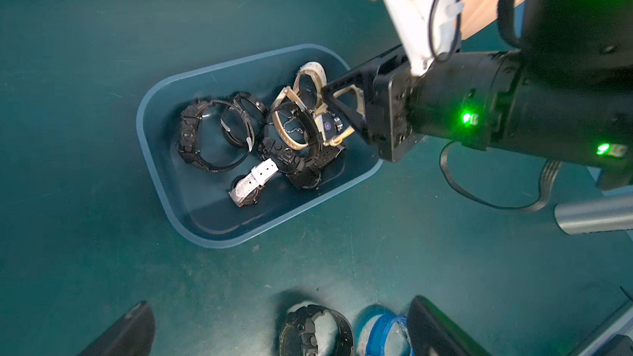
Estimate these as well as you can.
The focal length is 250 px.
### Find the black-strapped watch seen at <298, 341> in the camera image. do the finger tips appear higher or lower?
Higher.

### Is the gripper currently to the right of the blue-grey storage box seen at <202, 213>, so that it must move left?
Yep.

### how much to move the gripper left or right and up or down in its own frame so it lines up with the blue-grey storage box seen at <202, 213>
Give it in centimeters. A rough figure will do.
Left 8 centimeters, then down 9 centimeters.

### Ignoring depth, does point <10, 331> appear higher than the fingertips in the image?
Nope.

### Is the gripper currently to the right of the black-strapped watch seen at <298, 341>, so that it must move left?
Nope.

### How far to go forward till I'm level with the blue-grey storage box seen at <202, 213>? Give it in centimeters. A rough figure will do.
~15 centimeters.

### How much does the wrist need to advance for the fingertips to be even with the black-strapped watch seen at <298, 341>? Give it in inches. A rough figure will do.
~3 inches.

